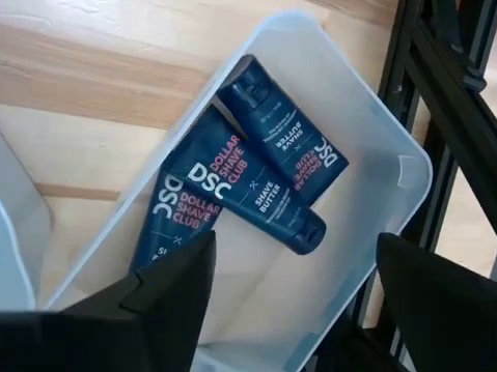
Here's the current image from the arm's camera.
**Question:** how far do I still have to push forward to be even with the white bin at (x=388, y=177)
(in metres) Number only.
**Answer:** 0.102

**Question:** How far is the white bin at (x=388, y=177) displaced sideways from the gripper fingers? (in metres)
**Answer:** right by 0.065

